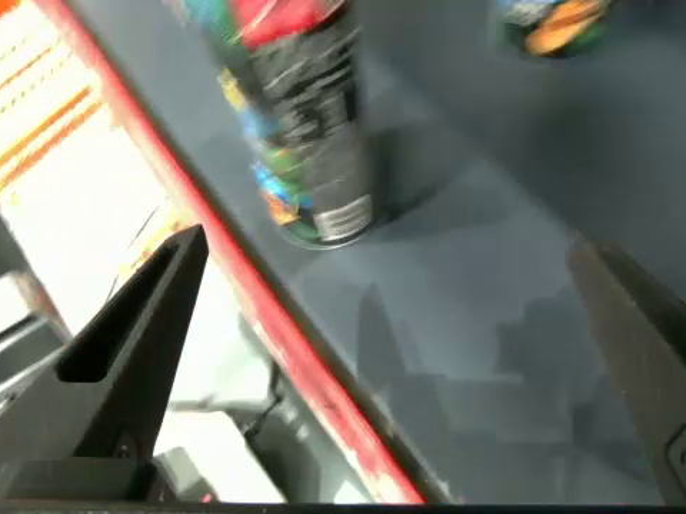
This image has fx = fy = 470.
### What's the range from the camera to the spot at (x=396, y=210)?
About 28 centimeters

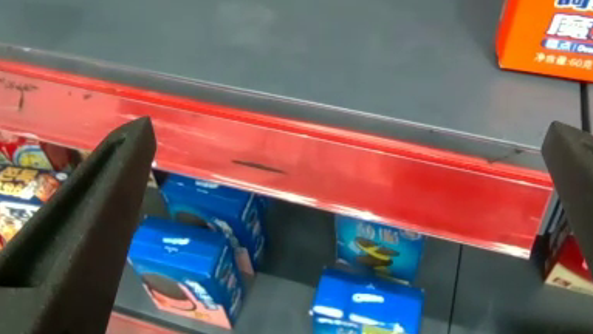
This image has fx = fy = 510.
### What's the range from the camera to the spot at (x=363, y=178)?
About 23 centimeters

